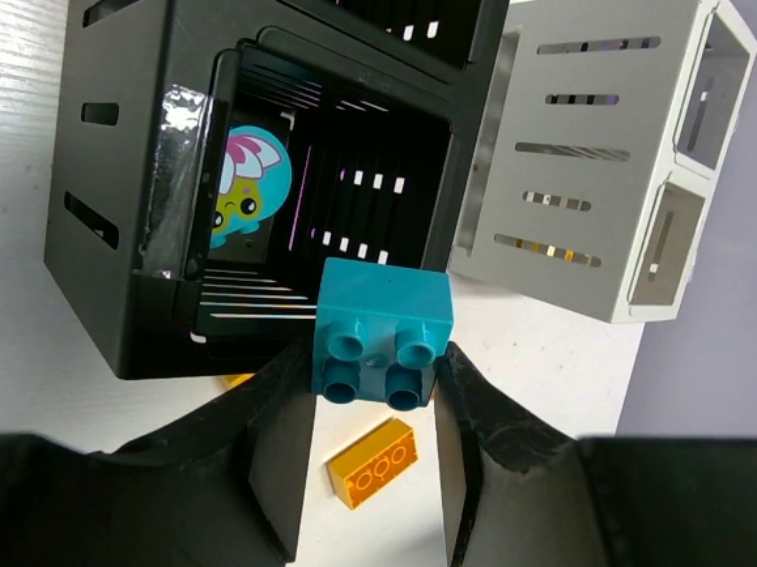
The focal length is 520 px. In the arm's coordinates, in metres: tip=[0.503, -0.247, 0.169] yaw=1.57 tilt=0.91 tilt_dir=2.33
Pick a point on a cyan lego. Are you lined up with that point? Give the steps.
Cyan lego: at (385, 318)
Going straight down, the gripper lands at: (314, 323)
Offset right in the image ≈ -0.012 m, after correcting for the viewing angle (in raw pixels, the point is right of the landing spot)
Offset up in the image ≈ 0.018 m
Image right, in the arm's axes = (cos(yaw), sin(yaw)) = (cos(1.57), sin(1.57)) = (0.001, 1.000)
Image up, in the arm's axes = (-sin(yaw), cos(yaw)) = (-1.000, 0.001)
Move = offset right × image right + offset up × image up = -0.012 × (0.001, 1.000) + 0.018 × (-1.000, 0.001) = (-0.018, -0.012) m
Target = tip + move = (0.503, -0.247) + (-0.018, -0.012) = (0.485, -0.259) m
Length of the move = √((-0.018)² + (-0.012)²) = 0.022 m
Lined up (within 0.02 m)? 0.022 ≥ 0.02, so no
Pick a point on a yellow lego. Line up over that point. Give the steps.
Yellow lego: at (365, 468)
Going straight down, the gripper lands at: (314, 323)
Offset right in the image ≈ 0.101 m
Offset up in the image ≈ -0.162 m
Image right, in the arm's axes = (cos(yaw), sin(yaw)) = (cos(1.57), sin(1.57)) = (0.001, 1.000)
Image up, in the arm's axes = (-sin(yaw), cos(yaw)) = (-1.000, 0.001)
Move = offset right × image right + offset up × image up = 0.101 × (0.001, 1.000) + (-0.162) × (-1.000, 0.001) = (0.162, 0.101) m
Target = tip + move = (0.503, -0.247) + (0.162, 0.101) = (0.665, -0.146) m
Length of the move = √(0.162² + 0.101²) = 0.191 m
Already lined up (within 0.02 m)? 0.191 ≥ 0.02, so no
